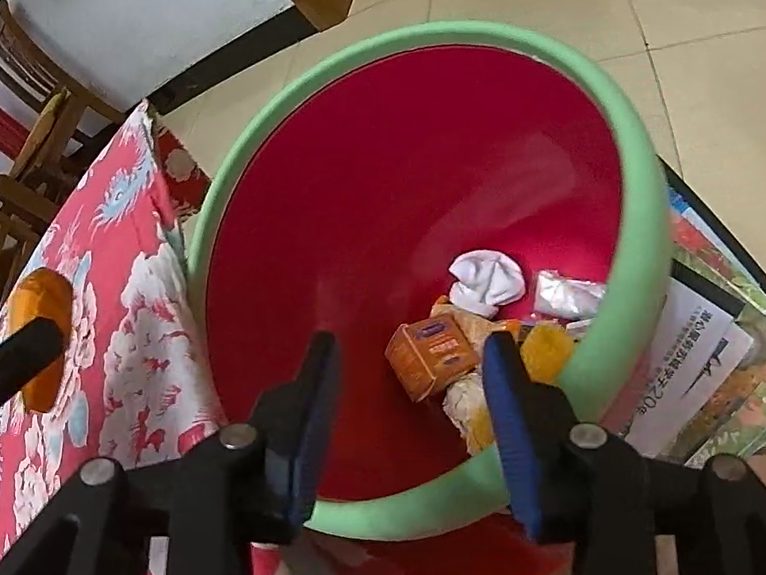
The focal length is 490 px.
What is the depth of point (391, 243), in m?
0.374
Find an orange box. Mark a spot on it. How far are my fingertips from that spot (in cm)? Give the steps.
Where the fingertips would meet: at (413, 357), depth ≈ 12.9 cm
Orange box: at (427, 353), depth ≈ 35.5 cm
Forward = object depth − fingertip depth = 35.5 − 12.9 = 22.6 cm
Right of the fingertips ≈ 1.3 cm
Down from the fingertips ≈ 6.0 cm
Straight-line distance = √(forward² + right² + down²) = √(22.6² + 1.3² + 6.0²) = 23.4 cm
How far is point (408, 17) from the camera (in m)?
1.240
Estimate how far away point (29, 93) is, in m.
1.570
